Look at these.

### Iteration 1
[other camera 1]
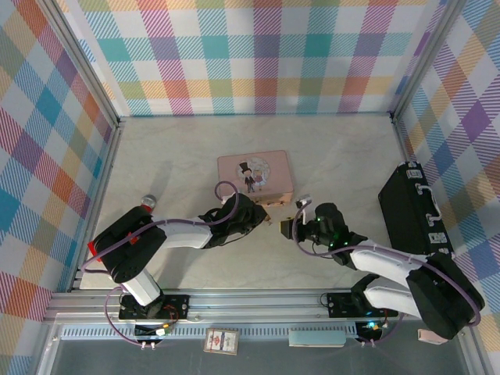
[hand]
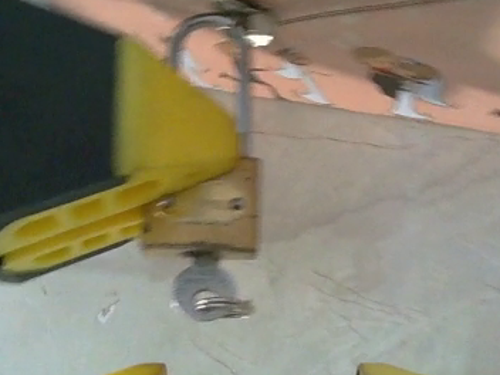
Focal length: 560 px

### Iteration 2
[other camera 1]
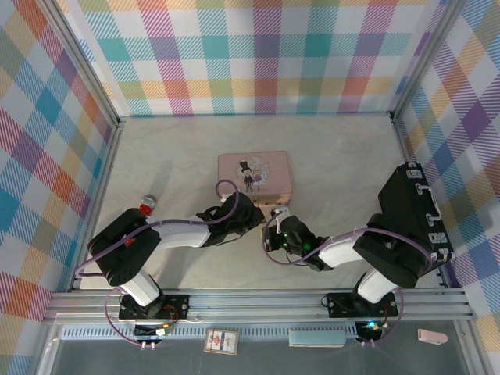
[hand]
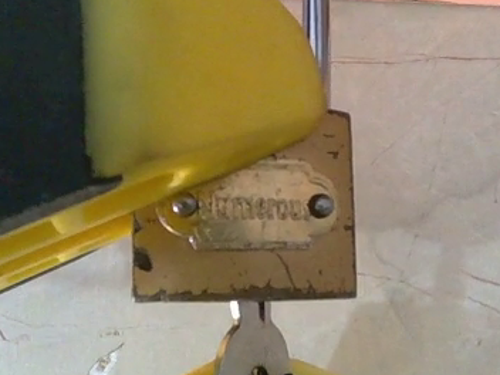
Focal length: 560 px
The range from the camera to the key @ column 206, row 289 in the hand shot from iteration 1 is 15 cm.
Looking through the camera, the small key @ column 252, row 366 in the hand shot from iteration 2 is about 8 cm away.
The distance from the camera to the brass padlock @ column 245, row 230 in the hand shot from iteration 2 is 7 cm.
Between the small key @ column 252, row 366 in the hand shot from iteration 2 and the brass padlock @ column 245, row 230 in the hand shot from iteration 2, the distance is 2 cm.
